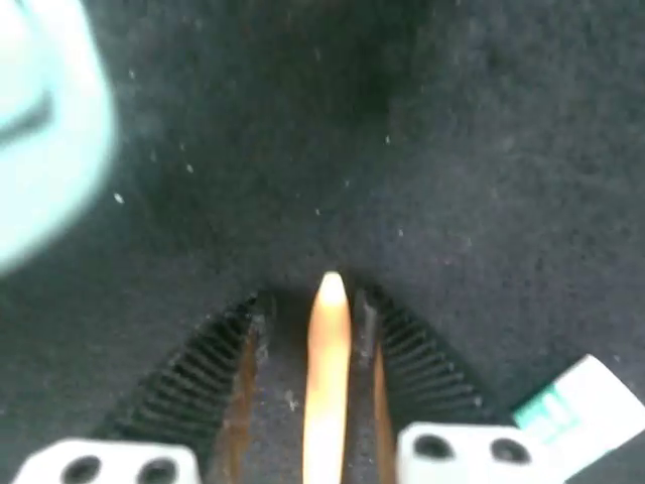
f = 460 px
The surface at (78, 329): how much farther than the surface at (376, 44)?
3.0cm
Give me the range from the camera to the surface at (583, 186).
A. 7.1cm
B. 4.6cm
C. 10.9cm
C
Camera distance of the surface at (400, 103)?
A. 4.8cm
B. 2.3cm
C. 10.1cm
C
